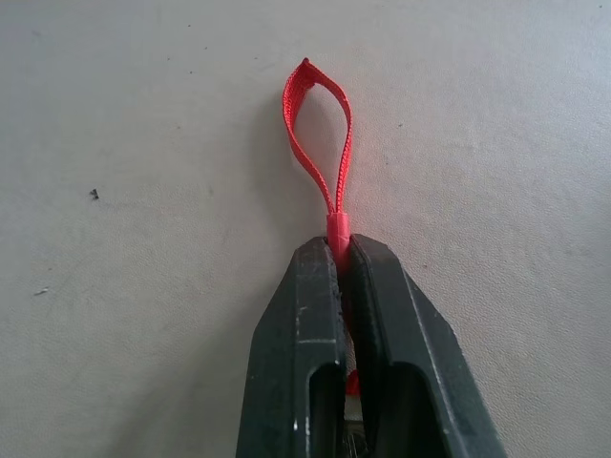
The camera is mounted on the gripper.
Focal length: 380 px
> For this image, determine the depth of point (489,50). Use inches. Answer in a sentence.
Point (489,50) is at a depth of 5.5 inches.
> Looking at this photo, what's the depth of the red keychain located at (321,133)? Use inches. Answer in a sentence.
From the lens, the red keychain located at (321,133) is about 4.8 inches away.
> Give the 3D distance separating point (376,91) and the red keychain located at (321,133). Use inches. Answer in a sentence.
distance from point (376,91) to the red keychain located at (321,133) is roughly 1.1 inches
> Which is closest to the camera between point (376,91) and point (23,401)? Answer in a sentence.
Of point (376,91) and point (23,401), the one in front from the camera's view is point (23,401).
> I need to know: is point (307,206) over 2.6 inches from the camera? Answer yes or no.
yes
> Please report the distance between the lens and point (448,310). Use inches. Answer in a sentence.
As far as I can tell, point (448,310) is 3.9 inches from the camera.
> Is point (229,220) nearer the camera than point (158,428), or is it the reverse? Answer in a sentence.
Of point (158,428) and point (229,220), the one nearer the lens is point (158,428).
